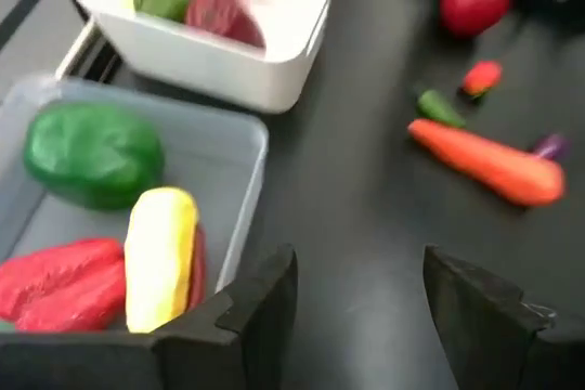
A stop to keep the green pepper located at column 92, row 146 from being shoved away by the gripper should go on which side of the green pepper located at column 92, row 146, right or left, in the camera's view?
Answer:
Left
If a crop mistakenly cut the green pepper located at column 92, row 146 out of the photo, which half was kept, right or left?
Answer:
Right
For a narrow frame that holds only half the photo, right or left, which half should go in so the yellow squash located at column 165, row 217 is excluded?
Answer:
Right
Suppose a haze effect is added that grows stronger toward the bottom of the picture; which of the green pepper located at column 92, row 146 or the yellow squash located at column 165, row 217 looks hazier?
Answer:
The yellow squash
